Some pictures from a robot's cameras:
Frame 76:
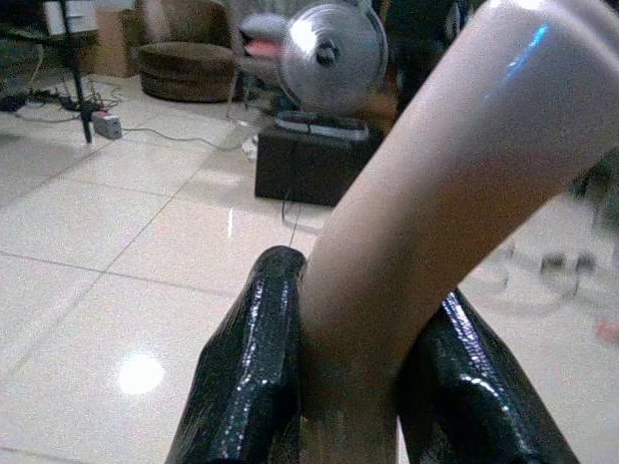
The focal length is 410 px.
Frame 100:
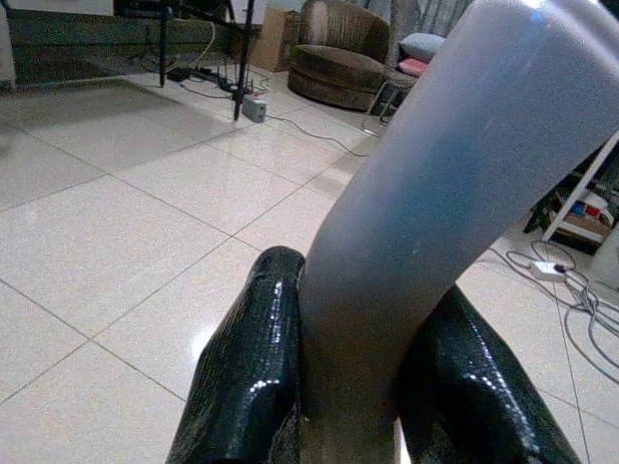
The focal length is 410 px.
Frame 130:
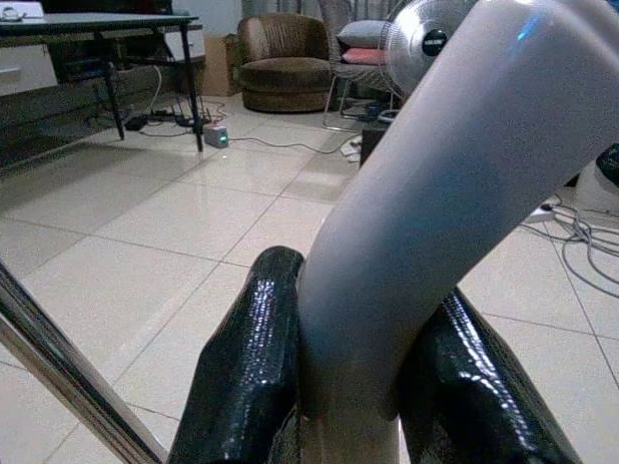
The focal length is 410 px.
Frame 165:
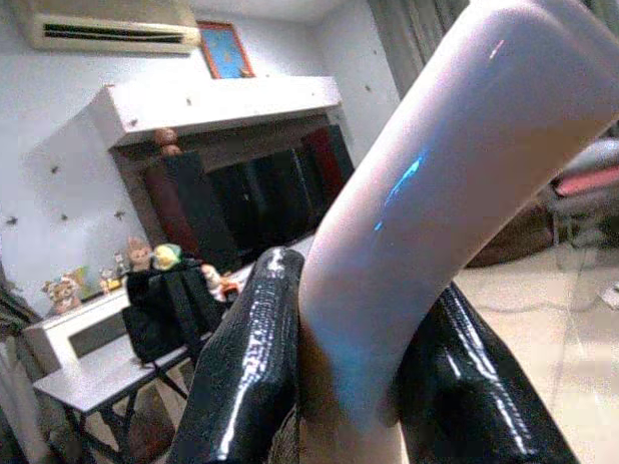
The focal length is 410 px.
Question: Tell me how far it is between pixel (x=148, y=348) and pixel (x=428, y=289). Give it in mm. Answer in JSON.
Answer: {"answer_mm": 1118}

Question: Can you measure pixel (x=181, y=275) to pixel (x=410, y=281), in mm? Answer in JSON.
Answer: {"answer_mm": 1048}

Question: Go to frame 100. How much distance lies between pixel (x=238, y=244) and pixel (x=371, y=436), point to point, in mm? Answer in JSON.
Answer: {"answer_mm": 1110}

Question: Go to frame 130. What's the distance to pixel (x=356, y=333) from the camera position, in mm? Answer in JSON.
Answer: {"answer_mm": 63}

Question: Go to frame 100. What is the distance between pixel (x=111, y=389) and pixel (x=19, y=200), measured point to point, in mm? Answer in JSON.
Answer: {"answer_mm": 674}

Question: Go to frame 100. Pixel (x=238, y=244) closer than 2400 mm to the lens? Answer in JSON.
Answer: {"answer": true}

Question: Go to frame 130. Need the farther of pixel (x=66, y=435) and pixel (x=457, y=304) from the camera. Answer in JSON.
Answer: {"answer": "pixel (x=66, y=435)"}

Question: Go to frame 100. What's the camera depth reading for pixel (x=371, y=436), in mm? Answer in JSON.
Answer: {"answer_mm": 73}

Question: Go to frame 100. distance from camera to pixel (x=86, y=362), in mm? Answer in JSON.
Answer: {"answer_mm": 769}

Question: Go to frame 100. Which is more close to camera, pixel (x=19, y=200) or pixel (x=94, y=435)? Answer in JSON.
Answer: {"answer": "pixel (x=94, y=435)"}

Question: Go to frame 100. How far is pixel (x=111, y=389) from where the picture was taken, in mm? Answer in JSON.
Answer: {"answer_mm": 738}

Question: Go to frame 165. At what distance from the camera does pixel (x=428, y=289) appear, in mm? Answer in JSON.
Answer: {"answer_mm": 62}

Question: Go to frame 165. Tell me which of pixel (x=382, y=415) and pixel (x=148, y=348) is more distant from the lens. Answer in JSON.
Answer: {"answer": "pixel (x=148, y=348)"}

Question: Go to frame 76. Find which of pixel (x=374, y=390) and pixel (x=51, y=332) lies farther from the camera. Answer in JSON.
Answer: {"answer": "pixel (x=51, y=332)"}

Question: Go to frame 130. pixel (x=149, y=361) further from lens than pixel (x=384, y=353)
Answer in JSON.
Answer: {"answer": true}

